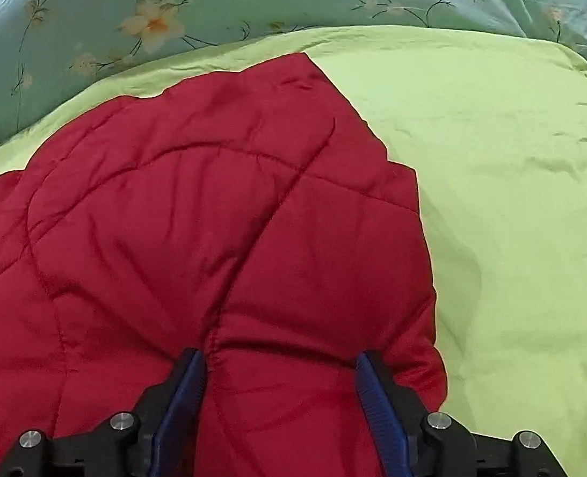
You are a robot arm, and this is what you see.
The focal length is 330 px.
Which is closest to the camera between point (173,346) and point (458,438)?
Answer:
Pretty sure it's point (458,438).
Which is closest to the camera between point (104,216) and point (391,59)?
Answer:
Pretty sure it's point (104,216).
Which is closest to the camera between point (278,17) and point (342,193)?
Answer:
Pretty sure it's point (342,193).
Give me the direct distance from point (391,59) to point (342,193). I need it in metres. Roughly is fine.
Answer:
Around 0.37 m, point to point.
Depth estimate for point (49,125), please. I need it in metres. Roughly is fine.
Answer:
The camera is 0.47 m from point (49,125).
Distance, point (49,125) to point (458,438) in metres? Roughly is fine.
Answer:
I'd say 0.69 m.
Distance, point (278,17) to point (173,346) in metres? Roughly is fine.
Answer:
Just about 0.52 m.
